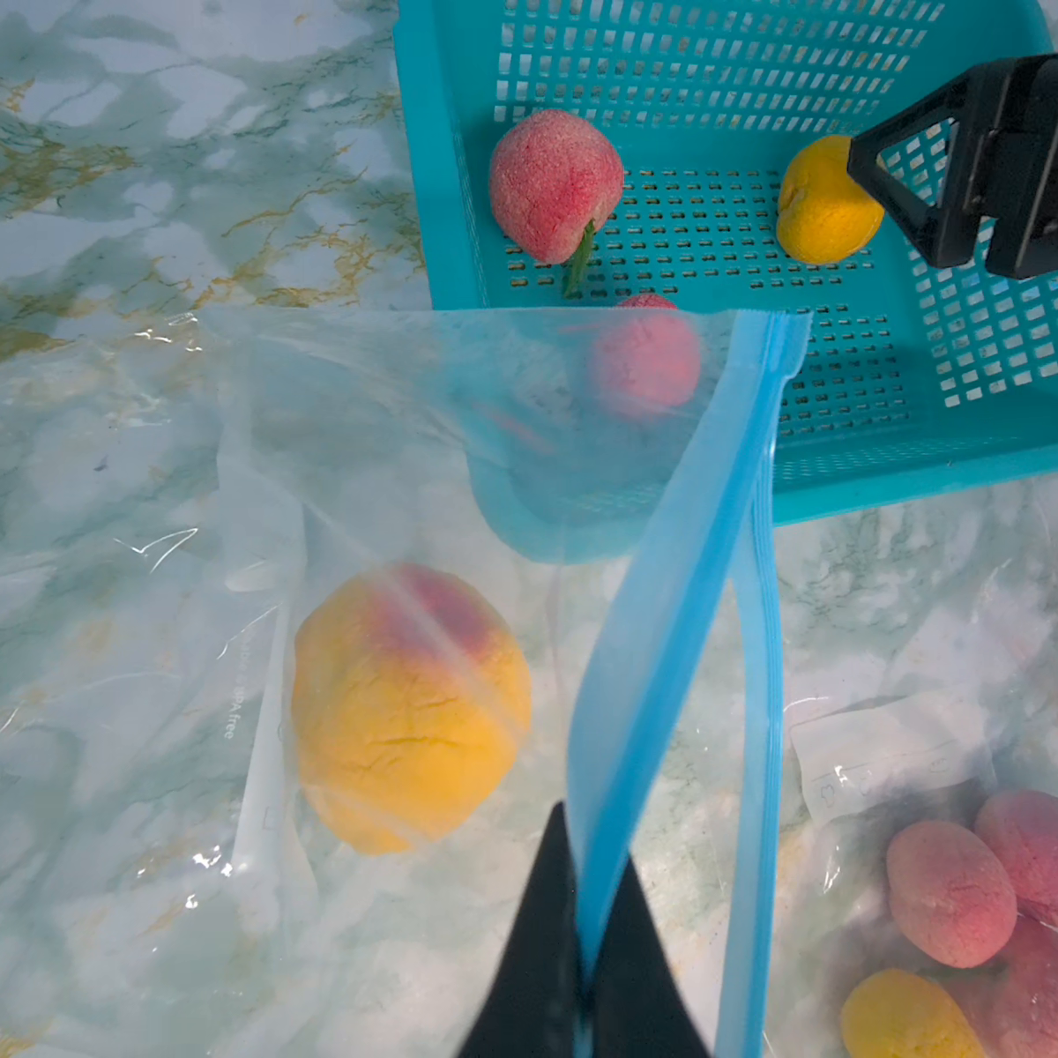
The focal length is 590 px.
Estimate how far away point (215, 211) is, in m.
0.300
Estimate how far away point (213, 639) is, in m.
0.271
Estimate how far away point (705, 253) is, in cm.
37.1
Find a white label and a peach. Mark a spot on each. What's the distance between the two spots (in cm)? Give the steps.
White label: pixel (898, 747), depth: about 35.9 cm
Peach: pixel (951, 890), depth: about 30.0 cm
Offset across the image: about 4.6 cm
Depth offset = 35.9 - 30.0 = 5.9 cm
Straight-line distance = sqrt(offset across the image^2 + depth offset^2) = sqrt(4.6^2 + 5.9^2) = 7.5 cm
